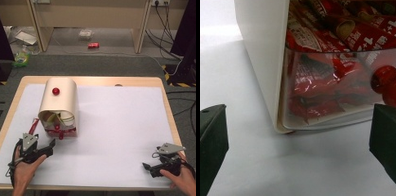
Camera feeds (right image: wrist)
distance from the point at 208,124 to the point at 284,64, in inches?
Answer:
Roughly 1.7 inches.
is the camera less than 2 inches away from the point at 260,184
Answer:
No
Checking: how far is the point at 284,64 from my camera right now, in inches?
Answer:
3.9 inches from the camera.
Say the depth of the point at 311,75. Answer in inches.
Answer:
That's 4.3 inches.
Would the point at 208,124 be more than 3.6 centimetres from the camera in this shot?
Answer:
Yes
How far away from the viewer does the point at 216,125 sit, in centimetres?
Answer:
Close to 8.4 centimetres.
